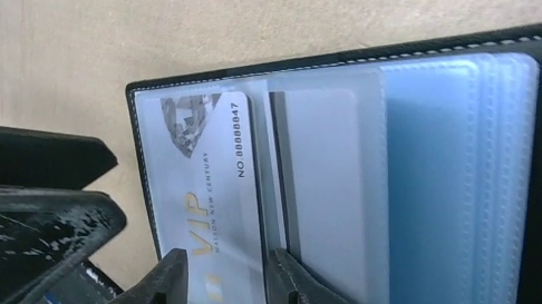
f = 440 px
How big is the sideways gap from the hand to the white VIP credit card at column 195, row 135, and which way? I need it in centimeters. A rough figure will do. 1 cm to the left
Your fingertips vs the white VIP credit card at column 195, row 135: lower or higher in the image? lower
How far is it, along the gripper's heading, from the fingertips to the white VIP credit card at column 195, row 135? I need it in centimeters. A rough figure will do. 4 cm
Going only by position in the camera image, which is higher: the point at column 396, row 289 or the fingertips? the fingertips
